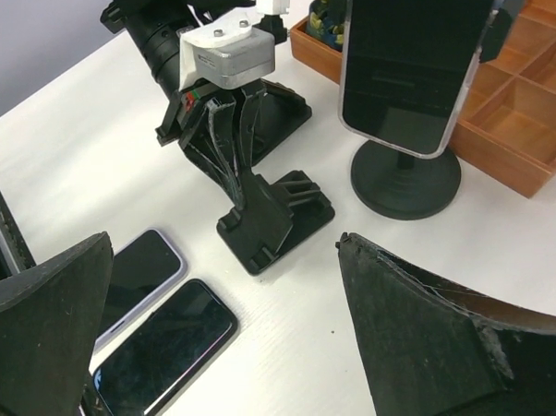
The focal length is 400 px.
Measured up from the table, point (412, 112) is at 195 mm.
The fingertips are 271 mm off the table.
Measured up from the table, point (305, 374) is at 0 mm.
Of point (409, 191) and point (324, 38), point (409, 191) is lower.
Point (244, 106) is 177 mm above the table.
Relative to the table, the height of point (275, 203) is 103 mm.
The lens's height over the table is 404 mm.
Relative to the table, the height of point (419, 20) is 253 mm.
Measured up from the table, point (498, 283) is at 0 mm.
